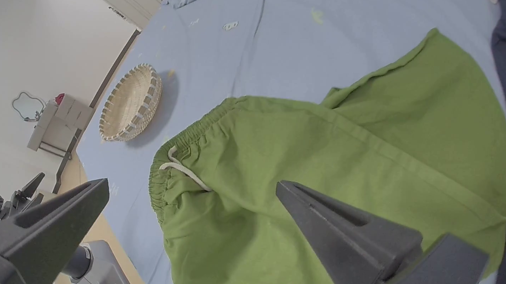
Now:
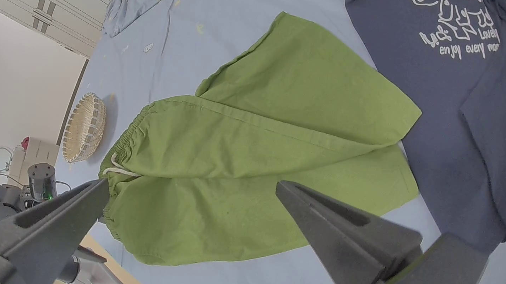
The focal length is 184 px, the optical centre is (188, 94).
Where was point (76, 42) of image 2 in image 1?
[131, 9]
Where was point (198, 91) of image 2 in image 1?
[329, 101]
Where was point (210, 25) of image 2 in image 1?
[332, 15]
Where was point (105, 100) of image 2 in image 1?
[163, 76]
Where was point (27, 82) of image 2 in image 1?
[74, 40]
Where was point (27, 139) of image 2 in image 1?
[61, 95]
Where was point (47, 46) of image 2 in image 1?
[100, 9]
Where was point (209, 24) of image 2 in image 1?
[331, 14]
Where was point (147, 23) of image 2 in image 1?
out of view
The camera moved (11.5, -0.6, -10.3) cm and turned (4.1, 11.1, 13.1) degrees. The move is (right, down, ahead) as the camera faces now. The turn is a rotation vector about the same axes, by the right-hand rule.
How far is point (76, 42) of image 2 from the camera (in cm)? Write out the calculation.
Same point in image 1: (131, 9)
Lens distortion: too large to triangulate
Depth by eye ≈ 201.2 cm
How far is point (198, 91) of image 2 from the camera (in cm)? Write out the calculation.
Same point in image 1: (329, 101)
Lens distortion: too large to triangulate
Depth by eye ≈ 32.5 cm
